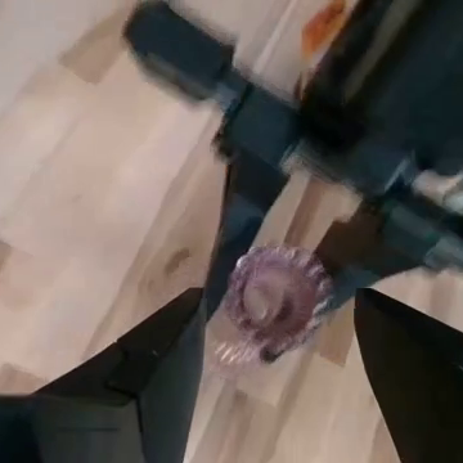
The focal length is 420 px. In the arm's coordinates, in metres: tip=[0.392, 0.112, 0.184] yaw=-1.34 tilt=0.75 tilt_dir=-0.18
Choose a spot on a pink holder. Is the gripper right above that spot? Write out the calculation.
Pink holder: at (270, 302)
Where the gripper would land: (164, 346)
Gap right in the image ≈ 0.018 m
Gap up in the image ≈ 0.009 m
Image right, in the arm's axes = (cos(yaw), sin(yaw)) = (cos(-1.34), sin(-1.34)) = (0.229, -0.973)
Image up, in the arm's axes = (-sin(yaw), cos(yaw)) = (0.973, 0.229)
Move = gap right × image right + gap up × image up = 0.018 × (0.229, -0.973) + 0.009 × (0.973, 0.229) = (0.013, -0.015) m
Target = tip + move = (0.392, 0.112) + (0.013, -0.015) = (0.405, 0.097) m
Distance to move = √(0.013² + (-0.015)²) = 0.01985 m
Lined up (within 0.02 m)? 0.01985 < 0.02, so yes
